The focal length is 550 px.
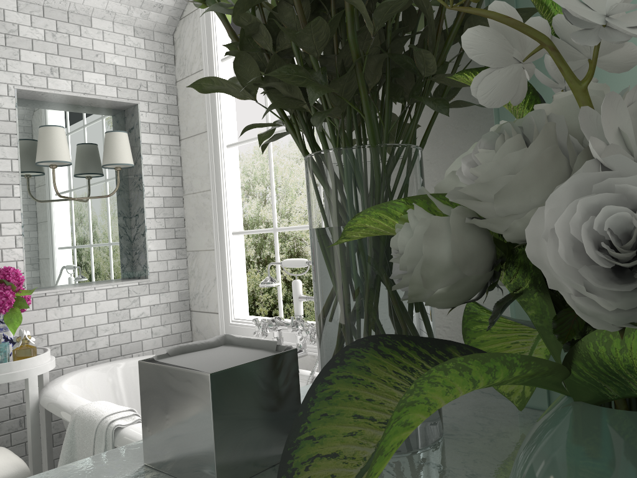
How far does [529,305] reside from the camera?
0.39 meters

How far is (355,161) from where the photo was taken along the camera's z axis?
55 cm

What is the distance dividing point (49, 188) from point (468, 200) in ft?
10.8

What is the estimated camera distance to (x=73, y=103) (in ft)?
10.8

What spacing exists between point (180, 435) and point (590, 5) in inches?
18.7

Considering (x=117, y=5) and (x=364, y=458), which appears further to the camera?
(x=117, y=5)

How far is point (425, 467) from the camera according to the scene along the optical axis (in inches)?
20.0

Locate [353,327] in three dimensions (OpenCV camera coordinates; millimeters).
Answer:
(34, 111, 546)

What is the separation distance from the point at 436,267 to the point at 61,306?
3.10 m

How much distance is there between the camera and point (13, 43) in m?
2.95

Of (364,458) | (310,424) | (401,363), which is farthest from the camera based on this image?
(401,363)

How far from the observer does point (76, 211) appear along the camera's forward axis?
10.8ft

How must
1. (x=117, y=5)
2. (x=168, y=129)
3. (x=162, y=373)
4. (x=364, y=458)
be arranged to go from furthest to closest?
(x=168, y=129) > (x=117, y=5) > (x=162, y=373) > (x=364, y=458)

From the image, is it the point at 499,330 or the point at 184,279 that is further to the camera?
the point at 184,279

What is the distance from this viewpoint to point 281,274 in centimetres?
1076

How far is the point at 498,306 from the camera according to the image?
408mm

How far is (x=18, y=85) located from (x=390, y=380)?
3.18 metres

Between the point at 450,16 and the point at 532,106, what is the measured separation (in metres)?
0.44

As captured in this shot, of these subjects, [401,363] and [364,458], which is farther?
[401,363]

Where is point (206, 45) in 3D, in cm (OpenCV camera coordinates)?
(-68, -104, 336)

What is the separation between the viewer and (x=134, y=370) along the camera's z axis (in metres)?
2.96

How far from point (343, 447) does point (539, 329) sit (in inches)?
6.7

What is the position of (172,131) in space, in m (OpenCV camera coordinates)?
(-0.95, -0.55, 3.58)
